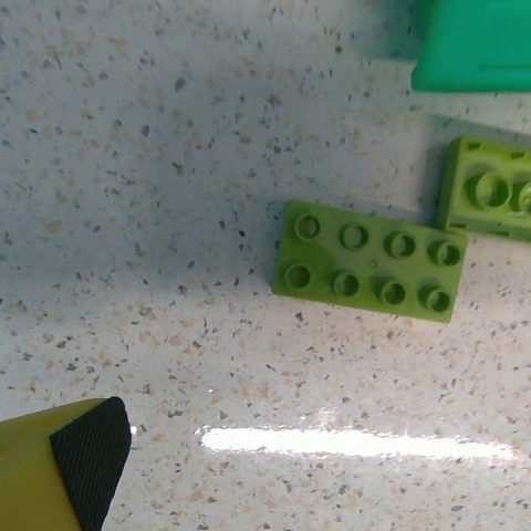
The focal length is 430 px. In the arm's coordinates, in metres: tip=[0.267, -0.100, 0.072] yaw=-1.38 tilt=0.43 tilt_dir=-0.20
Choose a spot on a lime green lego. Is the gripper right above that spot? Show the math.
Lime green lego: pixel (341, 257)
Spot straight below the gripper: (304, 347)
Gap right in the image ≈ 0.011 m
Gap up in the image ≈ 0.034 m
Image right, in the arm's axes = (cos(yaw), sin(yaw)) = (cos(-1.38), sin(-1.38)) = (0.190, -0.982)
Image up, in the arm's axes = (-sin(yaw), cos(yaw)) = (0.982, 0.190)
Move = gap right × image right + gap up × image up = 0.011 × (0.190, -0.982) + 0.034 × (0.982, 0.190) = (0.035, -0.004) m
New position = tip + move = (0.267, -0.100) + (0.035, -0.004) = (0.302, -0.104) m
Distance to move = √(0.035² + (-0.004)²) = 0.035 m
Lined up (within 0.02 m)? 0.035 ≥ 0.02, so no
